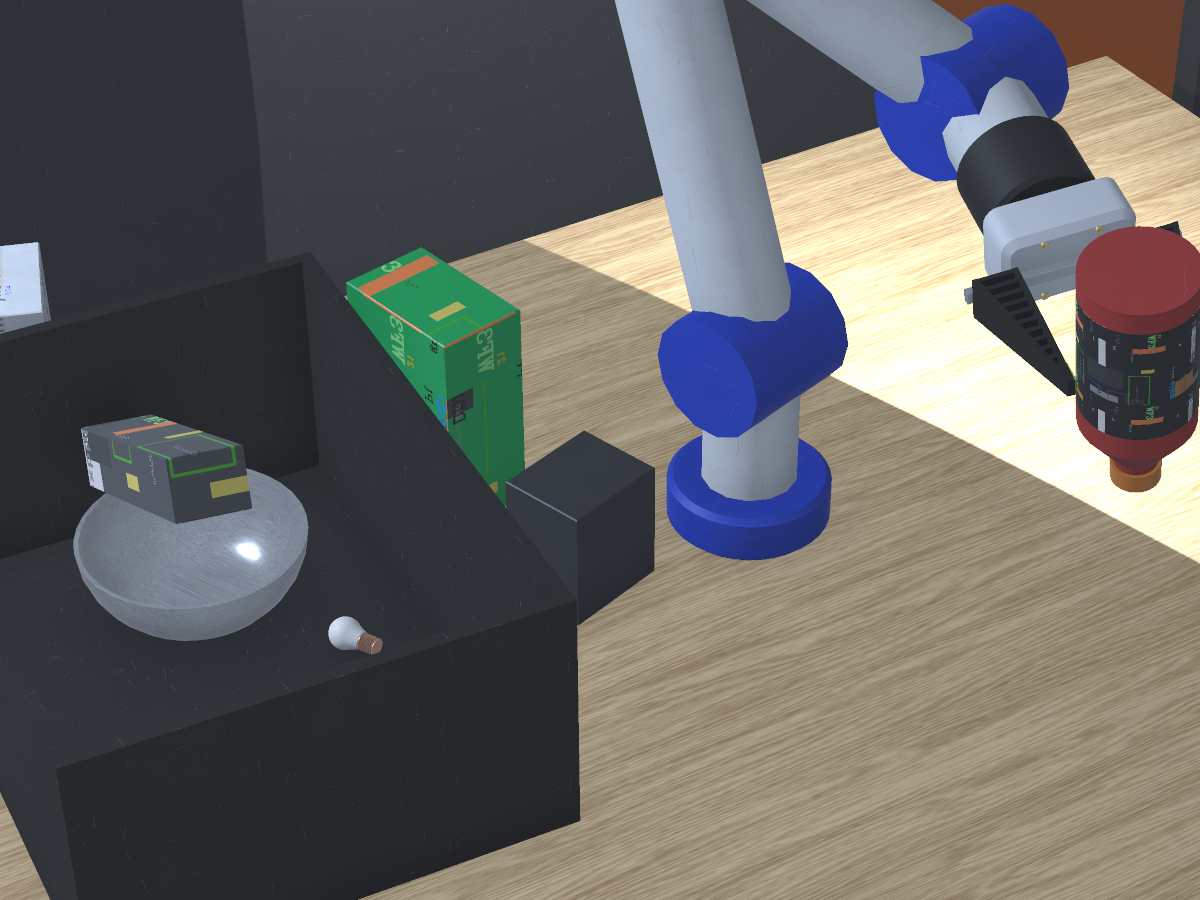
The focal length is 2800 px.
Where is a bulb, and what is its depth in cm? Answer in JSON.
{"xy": [353, 636], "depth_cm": 176.0}
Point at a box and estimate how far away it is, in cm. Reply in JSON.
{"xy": [167, 468], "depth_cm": 163.3}
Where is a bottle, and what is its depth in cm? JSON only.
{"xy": [1137, 349], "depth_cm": 151.6}
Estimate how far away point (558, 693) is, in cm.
158.7
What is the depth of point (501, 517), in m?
1.612
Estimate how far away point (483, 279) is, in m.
2.120
